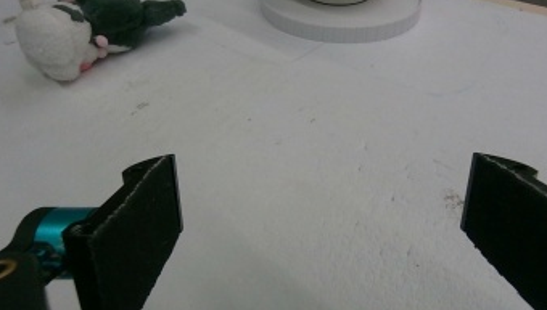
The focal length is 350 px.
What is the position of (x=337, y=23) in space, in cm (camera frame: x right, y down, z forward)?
(5.7, -11.8, 31.0)

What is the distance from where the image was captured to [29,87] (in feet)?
0.932

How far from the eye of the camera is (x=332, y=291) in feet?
0.495

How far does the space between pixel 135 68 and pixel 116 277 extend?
260 mm

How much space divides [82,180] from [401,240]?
0.180m

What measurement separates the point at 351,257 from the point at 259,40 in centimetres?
22.4

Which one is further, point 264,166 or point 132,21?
point 132,21

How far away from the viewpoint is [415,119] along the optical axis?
0.229 m

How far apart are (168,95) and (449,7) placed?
0.302 metres

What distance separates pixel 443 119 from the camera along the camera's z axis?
8.96 inches

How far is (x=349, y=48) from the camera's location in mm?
304

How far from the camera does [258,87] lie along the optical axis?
265mm

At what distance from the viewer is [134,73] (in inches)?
11.44

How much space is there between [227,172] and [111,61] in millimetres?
176

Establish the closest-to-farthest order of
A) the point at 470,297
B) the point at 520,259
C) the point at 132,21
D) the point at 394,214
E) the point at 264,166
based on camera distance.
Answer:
the point at 520,259 → the point at 470,297 → the point at 394,214 → the point at 264,166 → the point at 132,21

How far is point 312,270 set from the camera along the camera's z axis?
15.9 centimetres

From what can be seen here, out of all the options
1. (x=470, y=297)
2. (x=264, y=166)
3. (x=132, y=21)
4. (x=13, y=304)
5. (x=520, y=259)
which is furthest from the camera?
(x=132, y=21)

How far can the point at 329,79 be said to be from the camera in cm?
27.0

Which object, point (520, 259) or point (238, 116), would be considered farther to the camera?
point (238, 116)

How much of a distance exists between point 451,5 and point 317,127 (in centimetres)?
25.1

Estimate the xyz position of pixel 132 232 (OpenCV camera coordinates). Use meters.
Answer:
(-0.030, 0.016, 0.075)

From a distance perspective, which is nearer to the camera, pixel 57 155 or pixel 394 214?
pixel 394 214

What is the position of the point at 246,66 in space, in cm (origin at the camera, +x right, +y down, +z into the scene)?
(-2.1, -7.2, 28.8)
